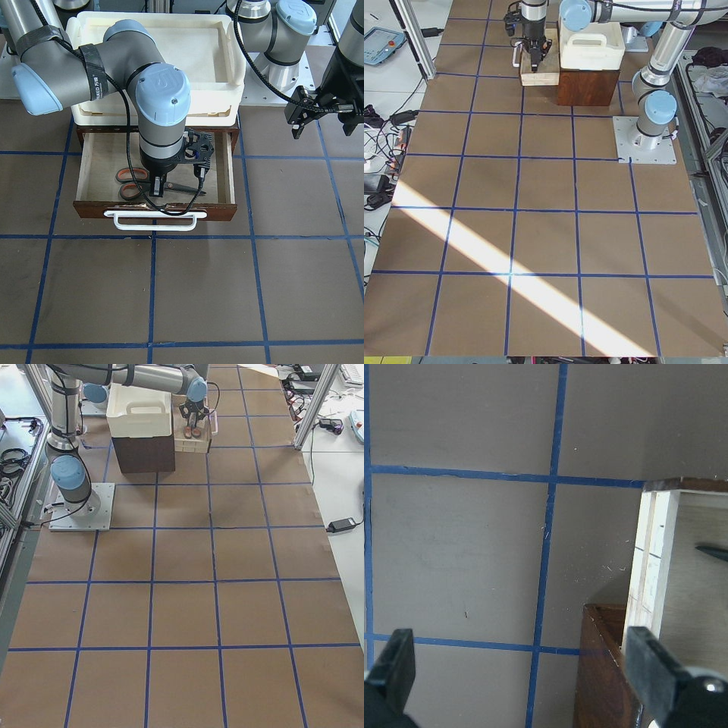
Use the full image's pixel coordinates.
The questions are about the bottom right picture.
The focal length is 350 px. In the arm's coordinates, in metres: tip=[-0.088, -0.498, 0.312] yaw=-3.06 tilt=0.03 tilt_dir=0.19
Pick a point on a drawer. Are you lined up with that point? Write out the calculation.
Drawer: pixel (655, 554)
Going straight down, the gripper lands at: (514, 525)
Error right in the picture ~ 0.119 m
Error up in the picture ~ -0.003 m
Picture right, in the arm's axes = (cos(yaw), sin(yaw)) = (cos(-3.06), sin(-3.06)) = (-0.997, -0.082)
Picture up, in the arm's axes = (-sin(yaw), cos(yaw)) = (0.082, -0.997)
Move = error right * picture right + error up * picture up = 0.119 * (-0.997, -0.082) + (-0.003) * (0.082, -0.997) = (-0.119, -0.007) m
New position = tip + move = (-0.088, -0.498) + (-0.119, -0.007) = (-0.207, -0.505) m
Length of the move = sqrt((-0.119)**2 + (-0.007)**2) = 0.119 m
Lined up (within 0.02 m)? 0.119 >= 0.02, so no
